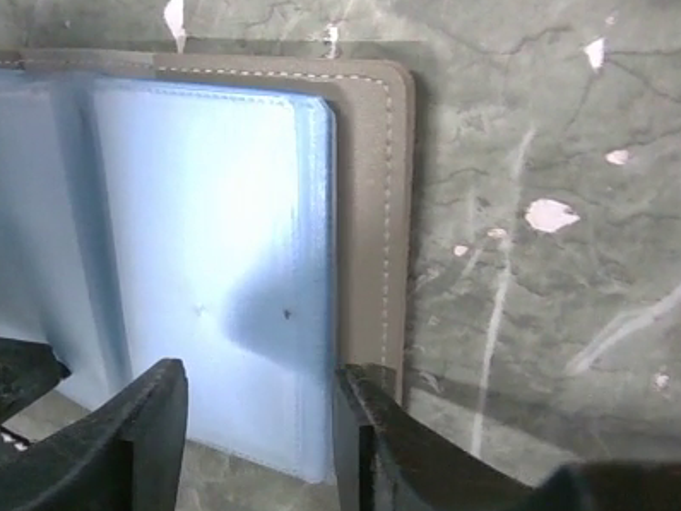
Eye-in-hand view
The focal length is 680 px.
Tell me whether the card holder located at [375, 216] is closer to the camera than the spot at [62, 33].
yes
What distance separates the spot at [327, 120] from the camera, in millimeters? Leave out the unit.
129
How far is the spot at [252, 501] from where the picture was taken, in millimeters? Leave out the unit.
194
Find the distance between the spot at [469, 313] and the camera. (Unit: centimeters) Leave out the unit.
14.2
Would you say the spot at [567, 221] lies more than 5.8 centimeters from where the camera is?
yes
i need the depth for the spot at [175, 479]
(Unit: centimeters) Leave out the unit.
13.0
